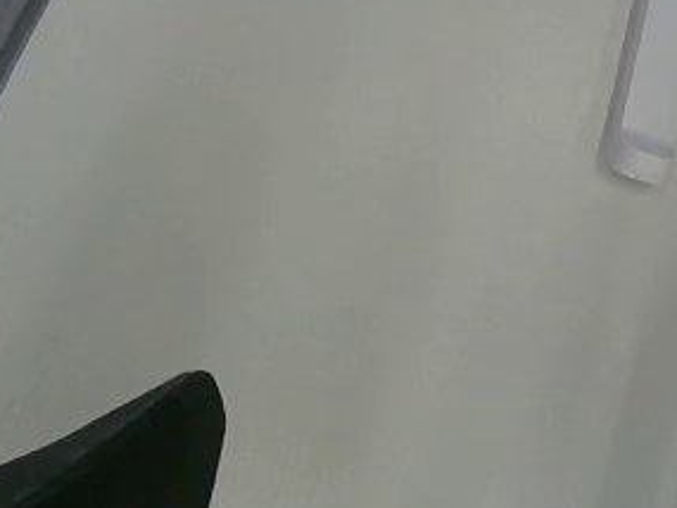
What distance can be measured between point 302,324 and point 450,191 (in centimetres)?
9.4

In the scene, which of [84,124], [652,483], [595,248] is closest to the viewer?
[652,483]

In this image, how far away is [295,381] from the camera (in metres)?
0.42

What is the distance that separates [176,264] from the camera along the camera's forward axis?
1.448ft

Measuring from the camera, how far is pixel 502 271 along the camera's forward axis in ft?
1.42

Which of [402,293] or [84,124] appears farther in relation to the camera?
[84,124]

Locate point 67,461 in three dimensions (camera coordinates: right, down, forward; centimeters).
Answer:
(-3.0, 2.4, 11.0)

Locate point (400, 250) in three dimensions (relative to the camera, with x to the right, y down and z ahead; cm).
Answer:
(3.0, -0.2, 43.7)

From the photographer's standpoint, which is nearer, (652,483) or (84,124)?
(652,483)

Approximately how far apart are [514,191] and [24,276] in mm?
226

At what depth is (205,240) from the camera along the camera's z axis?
44.4 centimetres

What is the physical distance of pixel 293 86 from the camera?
0.47 meters

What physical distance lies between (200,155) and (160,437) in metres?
0.34

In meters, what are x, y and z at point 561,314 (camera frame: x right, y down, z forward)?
(0.104, 0.028, 0.423)

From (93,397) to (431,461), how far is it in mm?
149

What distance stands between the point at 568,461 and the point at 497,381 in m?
0.05

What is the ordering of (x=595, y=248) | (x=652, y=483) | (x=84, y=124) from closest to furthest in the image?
(x=652, y=483)
(x=595, y=248)
(x=84, y=124)

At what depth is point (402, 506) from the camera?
0.40 m

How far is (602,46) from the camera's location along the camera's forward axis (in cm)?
46.7

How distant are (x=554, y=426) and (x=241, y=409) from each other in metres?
0.14

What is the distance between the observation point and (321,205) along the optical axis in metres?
0.45

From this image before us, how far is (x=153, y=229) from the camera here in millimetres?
447
